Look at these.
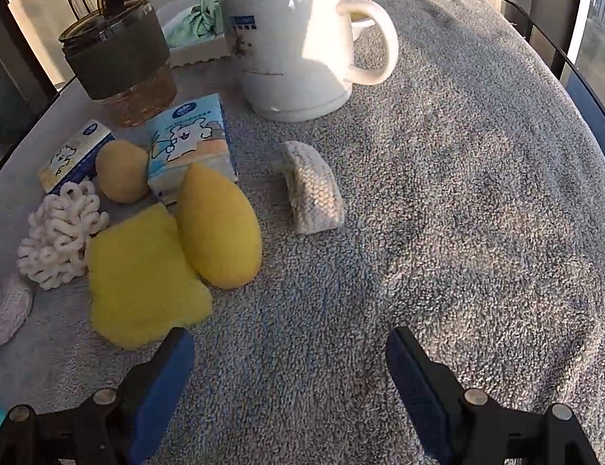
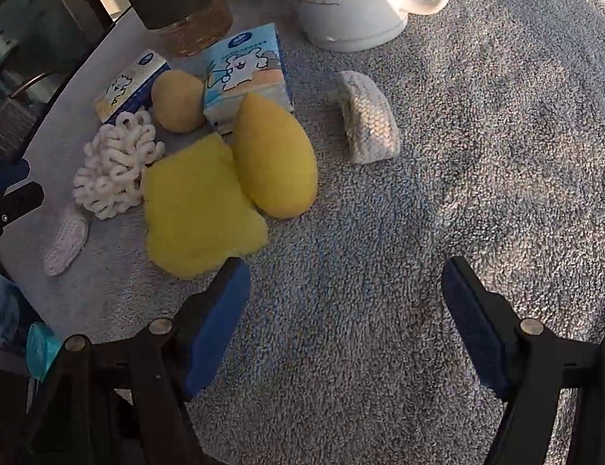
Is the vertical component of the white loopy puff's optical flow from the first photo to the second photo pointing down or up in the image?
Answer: Up.
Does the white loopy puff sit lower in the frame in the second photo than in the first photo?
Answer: No.
